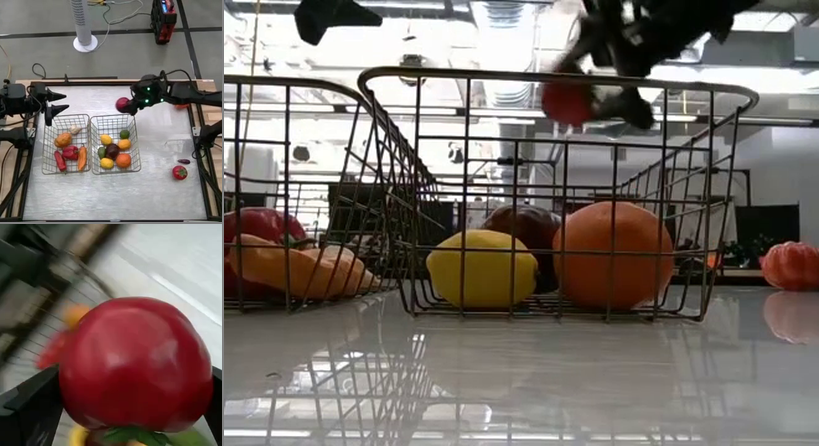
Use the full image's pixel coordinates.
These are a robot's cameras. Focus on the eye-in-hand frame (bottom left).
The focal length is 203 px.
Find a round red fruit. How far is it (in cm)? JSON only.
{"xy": [136, 363], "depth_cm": 7.2}
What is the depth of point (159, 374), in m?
0.072
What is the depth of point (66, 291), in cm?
57.3
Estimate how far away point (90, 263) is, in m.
0.544
